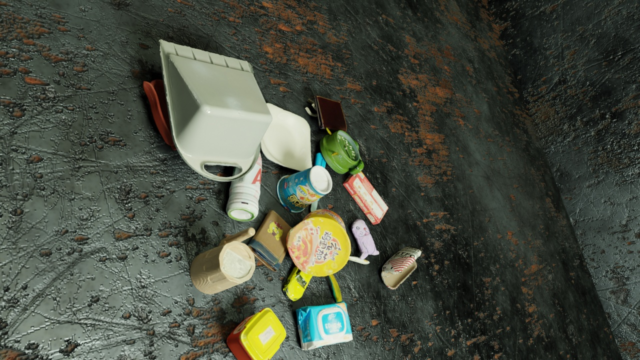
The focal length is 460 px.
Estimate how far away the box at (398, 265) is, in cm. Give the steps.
Opposite edges: (384, 284), (419, 249)
Actual size across the view ≈ 13.7 cm
Size in pixels = sqrt((419 - 384)^2 + (284 - 249)^2) = 49 px
Depth = focal length * actual size / size in pixels = 460 * 13.7 / 49 = 128.6 cm
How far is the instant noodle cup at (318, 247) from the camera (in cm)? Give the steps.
Opposite edges: (299, 222), (339, 270)
Actual size across the view ≈ 14.2 cm
Size in pixels = sqrt((339 - 299)^2 + (270 - 222)^2) = 62 px
Depth = focal length * actual size / size in pixels = 460 * 14.2 / 62 = 105.4 cm
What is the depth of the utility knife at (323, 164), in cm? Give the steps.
Opposite edges: (320, 153), (315, 210)
Actual size across the view ≈ 14.9 cm
Size in pixels = sqrt((320 - 315)^2 + (210 - 153)^2) = 57 px
Depth = focal length * actual size / size in pixels = 460 * 14.9 / 57 = 120.2 cm
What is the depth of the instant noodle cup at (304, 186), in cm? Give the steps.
Opposite edges: (278, 198), (332, 180)
Actual size across the view ≈ 13.5 cm
Size in pixels = sqrt((332 - 278)^2 + (198 - 180)^2) = 57 px
Depth = focal length * actual size / size in pixels = 460 * 13.5 / 57 = 108.9 cm
